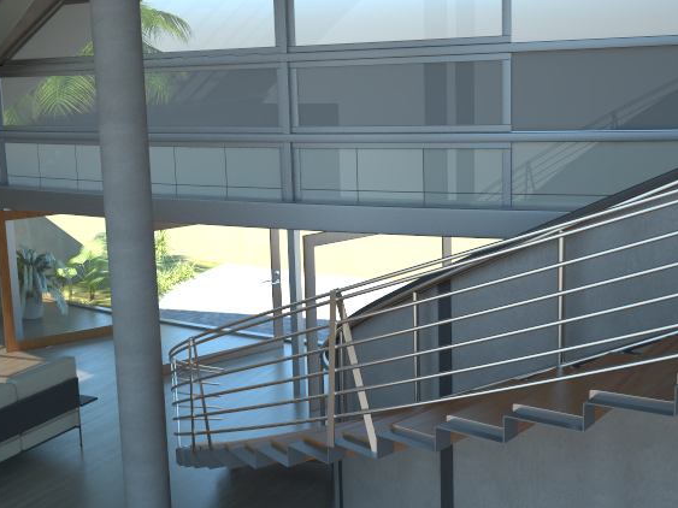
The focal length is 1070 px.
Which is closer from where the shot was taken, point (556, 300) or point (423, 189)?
point (556, 300)

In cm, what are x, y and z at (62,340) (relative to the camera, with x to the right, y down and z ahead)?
(-391, 122, 1483)

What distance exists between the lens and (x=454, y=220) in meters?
11.0

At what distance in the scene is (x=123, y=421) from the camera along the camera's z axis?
851 centimetres

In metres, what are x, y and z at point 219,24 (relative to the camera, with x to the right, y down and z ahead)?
(-1.36, -2.62, 12.09)

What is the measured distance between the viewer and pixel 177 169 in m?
12.8

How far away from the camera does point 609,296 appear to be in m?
5.64

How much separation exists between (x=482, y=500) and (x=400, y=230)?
5069 mm

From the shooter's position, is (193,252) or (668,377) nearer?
(668,377)

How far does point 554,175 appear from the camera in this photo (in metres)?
10.8

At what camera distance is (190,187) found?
12703 mm

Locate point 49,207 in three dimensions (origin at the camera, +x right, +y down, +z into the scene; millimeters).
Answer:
(-3774, -607, 13687)

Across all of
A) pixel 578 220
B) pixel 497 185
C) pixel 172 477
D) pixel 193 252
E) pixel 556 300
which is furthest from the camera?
pixel 193 252

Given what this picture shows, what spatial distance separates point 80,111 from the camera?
1348 centimetres

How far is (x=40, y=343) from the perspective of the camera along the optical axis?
1466 cm

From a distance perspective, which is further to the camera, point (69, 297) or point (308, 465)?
point (69, 297)

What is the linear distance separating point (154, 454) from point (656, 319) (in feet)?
14.8

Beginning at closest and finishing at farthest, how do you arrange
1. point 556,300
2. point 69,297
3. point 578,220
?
point 578,220, point 556,300, point 69,297

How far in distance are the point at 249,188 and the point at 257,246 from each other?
1762 mm

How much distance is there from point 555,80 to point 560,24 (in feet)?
1.74

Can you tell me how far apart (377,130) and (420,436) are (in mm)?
6704

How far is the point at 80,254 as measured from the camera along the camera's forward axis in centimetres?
1482

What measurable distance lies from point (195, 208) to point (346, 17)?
282 centimetres
